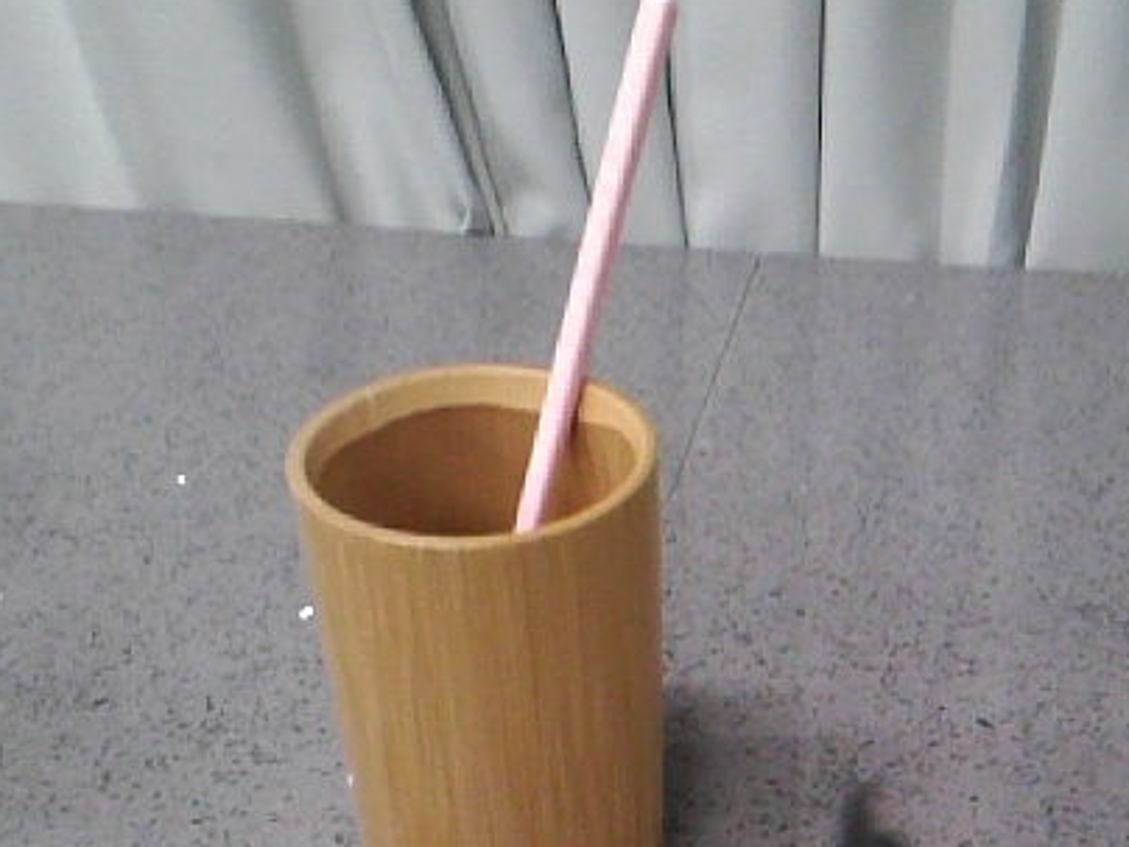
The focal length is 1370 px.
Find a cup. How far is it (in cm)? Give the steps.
Pixel: (487, 649)
Opposite edges: (330, 670), (656, 662)
Span in pixels = sqrt((656 - 330)^2 + (670 - 662)^2) = 326 px
Real span: about 7.5 cm
Distance = focal length * real span / span in pixels = 1370 * 7.5 / 326 = 31.5 cm
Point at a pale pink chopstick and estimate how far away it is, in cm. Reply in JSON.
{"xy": [655, 15], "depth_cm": 31.2}
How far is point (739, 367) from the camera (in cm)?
62.7
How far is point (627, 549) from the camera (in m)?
0.304
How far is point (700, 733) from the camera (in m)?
0.425
